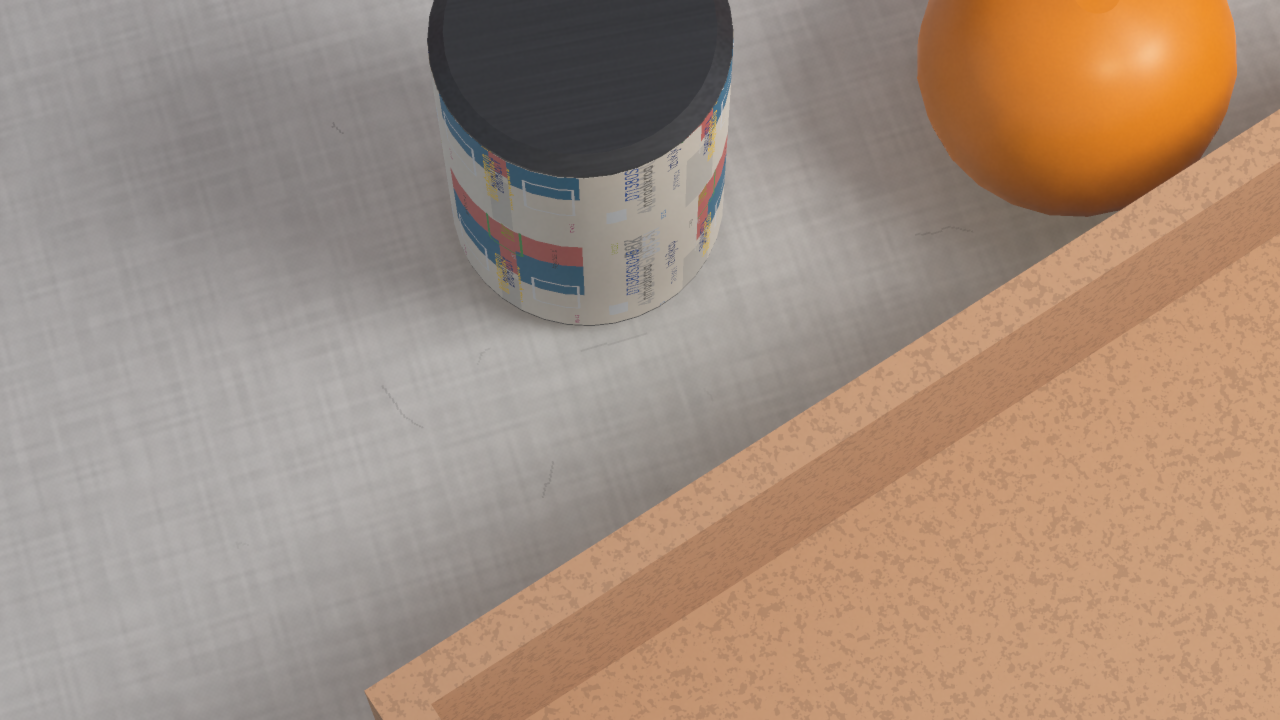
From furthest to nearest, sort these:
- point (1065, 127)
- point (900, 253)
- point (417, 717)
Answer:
1. point (900, 253)
2. point (1065, 127)
3. point (417, 717)

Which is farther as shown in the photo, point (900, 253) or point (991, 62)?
point (900, 253)

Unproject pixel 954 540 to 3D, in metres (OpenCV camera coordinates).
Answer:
(0.083, 0.047, 0.781)

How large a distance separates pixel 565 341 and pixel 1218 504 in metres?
0.18

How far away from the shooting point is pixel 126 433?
795mm

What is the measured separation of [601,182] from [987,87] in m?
0.11

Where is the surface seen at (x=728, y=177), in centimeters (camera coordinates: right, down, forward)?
(2.4, -5.0, 82.0)

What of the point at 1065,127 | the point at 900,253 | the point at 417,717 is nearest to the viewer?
the point at 417,717

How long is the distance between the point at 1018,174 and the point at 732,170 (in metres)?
0.09

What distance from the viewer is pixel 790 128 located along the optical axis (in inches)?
32.47

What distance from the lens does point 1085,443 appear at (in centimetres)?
79.0

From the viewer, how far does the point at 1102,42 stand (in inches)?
29.51

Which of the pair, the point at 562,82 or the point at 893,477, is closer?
the point at 562,82

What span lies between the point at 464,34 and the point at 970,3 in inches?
5.42

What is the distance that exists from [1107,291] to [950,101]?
0.07 m

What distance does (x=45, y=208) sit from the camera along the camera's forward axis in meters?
0.82

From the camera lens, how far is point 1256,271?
807 millimetres

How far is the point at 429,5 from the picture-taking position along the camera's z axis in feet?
2.75

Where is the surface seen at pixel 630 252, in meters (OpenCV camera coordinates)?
(-0.002, -0.027, 0.756)

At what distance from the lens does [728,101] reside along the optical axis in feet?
2.41

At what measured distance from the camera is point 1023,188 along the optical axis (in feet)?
2.54

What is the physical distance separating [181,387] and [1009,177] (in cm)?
22.8
